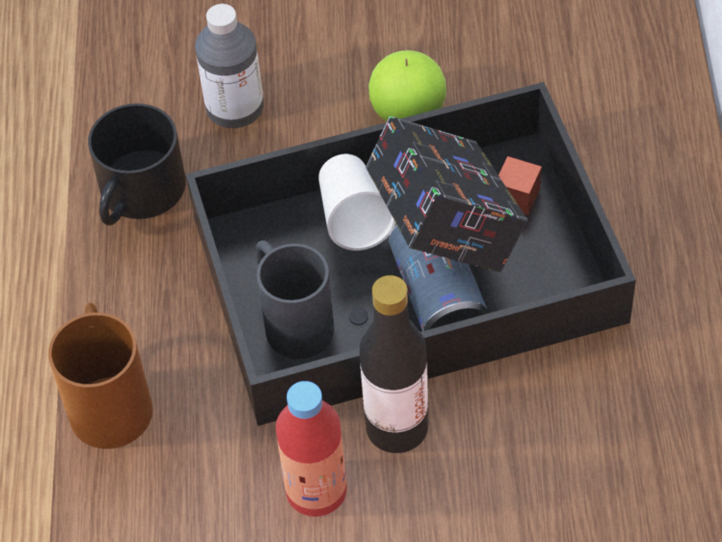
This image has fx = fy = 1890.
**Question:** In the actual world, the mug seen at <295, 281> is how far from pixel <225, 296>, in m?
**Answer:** 0.08 m

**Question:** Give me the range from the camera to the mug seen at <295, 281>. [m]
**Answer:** 1.86 m

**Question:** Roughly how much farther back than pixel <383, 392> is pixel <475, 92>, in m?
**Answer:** 0.34 m

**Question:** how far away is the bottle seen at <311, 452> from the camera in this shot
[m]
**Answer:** 1.66 m

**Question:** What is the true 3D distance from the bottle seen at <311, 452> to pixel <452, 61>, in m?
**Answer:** 0.58 m

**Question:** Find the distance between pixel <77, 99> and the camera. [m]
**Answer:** 2.06 m

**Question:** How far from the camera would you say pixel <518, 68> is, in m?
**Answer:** 2.06 m

